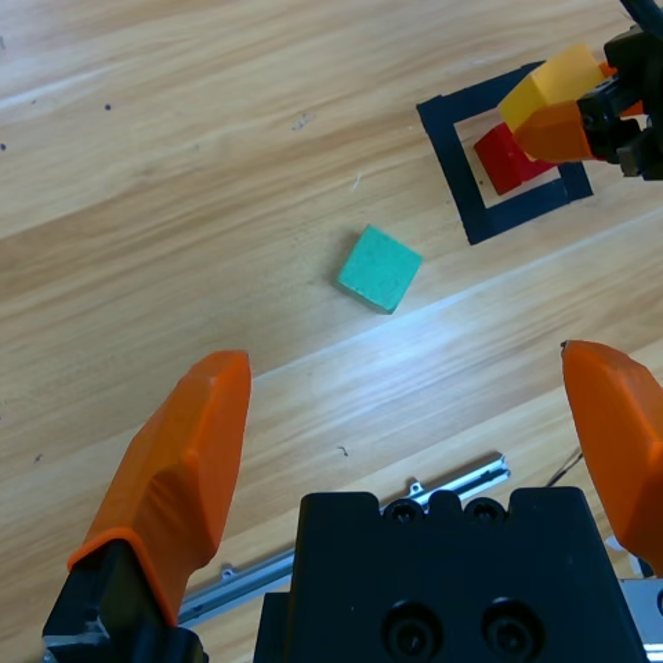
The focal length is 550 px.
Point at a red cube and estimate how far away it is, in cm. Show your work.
Pixel: (506, 162)
Edge pixels: (497, 126), (527, 181)
Span in pixels = √((527 − 497)² + (181 − 126)²) = 63 px
Actual span ≈ 3.9 cm
Distance from the camera = focal length × actual span / span in pixels = 550 × 3.9 / 63 = 34.0 cm
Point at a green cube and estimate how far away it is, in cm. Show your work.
Pixel: (377, 275)
Edge pixels: (361, 300), (396, 242)
Span in pixels = √((396 − 361)² + (300 − 242)²) = 68 px
Actual span ≈ 4.1 cm
Distance from the camera = focal length × actual span / span in pixels = 550 × 4.1 / 68 = 33.2 cm
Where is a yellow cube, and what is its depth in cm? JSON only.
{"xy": [573, 72], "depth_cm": 28.7}
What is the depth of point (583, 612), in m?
0.062
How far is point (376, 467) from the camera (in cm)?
37.3
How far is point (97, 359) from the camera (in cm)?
34.2
